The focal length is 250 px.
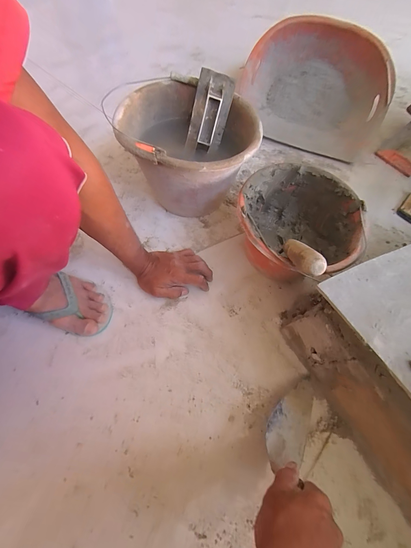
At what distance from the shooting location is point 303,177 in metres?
0.510

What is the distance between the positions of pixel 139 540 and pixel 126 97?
0.767m

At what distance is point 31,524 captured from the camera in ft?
1.243

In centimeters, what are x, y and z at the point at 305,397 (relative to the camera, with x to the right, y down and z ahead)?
(17.9, 22.0, 44.3)

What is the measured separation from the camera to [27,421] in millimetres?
429

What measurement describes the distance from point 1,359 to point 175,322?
1.067 ft

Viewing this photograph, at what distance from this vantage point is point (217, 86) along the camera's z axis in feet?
1.646

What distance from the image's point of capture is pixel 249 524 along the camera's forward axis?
1.264 ft

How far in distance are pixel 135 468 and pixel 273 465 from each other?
0.724ft

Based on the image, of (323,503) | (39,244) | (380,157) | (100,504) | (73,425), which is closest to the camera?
(39,244)

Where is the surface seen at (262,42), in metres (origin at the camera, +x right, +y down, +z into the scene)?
(0.171, -0.696, 0.711)

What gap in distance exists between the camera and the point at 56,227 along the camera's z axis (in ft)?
0.607

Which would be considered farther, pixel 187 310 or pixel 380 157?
pixel 380 157

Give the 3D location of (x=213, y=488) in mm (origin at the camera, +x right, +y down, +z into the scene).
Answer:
(13, 338, 401)

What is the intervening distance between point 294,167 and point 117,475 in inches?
24.95

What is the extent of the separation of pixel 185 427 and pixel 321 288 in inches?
12.87

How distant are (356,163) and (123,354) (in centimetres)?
80.7

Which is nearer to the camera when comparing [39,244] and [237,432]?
[39,244]

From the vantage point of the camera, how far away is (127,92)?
0.508 metres

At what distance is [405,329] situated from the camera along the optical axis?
0.318 m

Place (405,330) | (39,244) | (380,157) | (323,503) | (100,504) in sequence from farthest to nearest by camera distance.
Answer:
(380,157) > (100,504) > (405,330) > (323,503) > (39,244)

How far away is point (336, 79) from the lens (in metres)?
0.773

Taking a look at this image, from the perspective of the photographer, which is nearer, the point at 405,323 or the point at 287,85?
the point at 405,323
